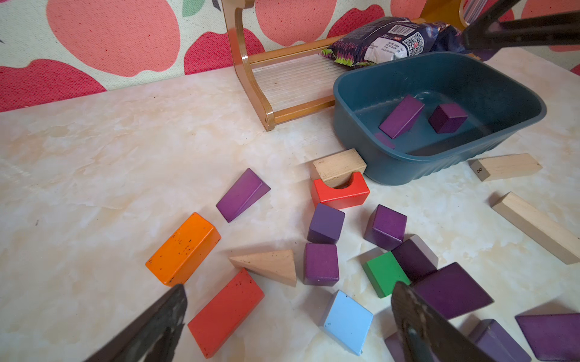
The straight-line distance between the gripper tips and the plain wood block @ (272, 264) is 8.9 cm.
Only counting the approach direction, the dark purple cube @ (327, 221) is forward of the fingertip plane by 9.9 cm.
Centering the tool tip on the dark purple cube @ (327, 221) calls for a sideways translation of 4.1 cm to the right.
Along where the gripper points, the separation between its tips and the orange block @ (180, 255) is 7.2 cm.
Measured against the claw, the orange block @ (180, 255) lies left.
